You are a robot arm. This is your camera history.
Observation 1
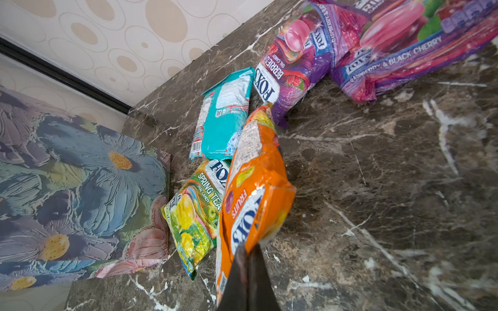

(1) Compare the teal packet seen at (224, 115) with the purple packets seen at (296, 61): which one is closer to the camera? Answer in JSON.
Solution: {"result": "purple packets"}
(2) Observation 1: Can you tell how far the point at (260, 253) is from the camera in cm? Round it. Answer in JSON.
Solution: {"result_cm": 8}
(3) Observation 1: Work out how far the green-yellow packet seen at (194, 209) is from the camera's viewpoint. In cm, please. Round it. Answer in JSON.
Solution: {"result_cm": 25}
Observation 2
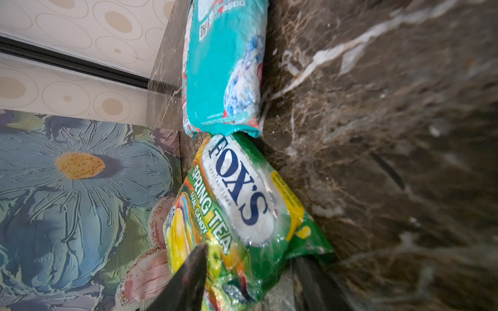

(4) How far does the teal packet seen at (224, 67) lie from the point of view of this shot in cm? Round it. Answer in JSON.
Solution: {"result_cm": 11}
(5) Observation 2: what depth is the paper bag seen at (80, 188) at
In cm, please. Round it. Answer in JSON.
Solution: {"result_cm": 17}
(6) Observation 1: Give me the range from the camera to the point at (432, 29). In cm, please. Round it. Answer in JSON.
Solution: {"result_cm": 16}
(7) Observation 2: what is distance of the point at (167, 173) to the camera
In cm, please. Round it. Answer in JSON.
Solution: {"result_cm": 24}
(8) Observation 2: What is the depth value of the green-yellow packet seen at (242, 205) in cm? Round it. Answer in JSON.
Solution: {"result_cm": 11}
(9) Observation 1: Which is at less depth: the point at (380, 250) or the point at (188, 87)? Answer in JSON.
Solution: {"result": "point at (380, 250)"}
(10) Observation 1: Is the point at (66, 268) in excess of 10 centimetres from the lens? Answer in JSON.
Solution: {"result": true}
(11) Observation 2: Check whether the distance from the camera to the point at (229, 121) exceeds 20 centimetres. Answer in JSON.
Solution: {"result": false}
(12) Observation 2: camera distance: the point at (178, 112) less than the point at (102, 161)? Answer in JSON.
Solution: {"result": false}
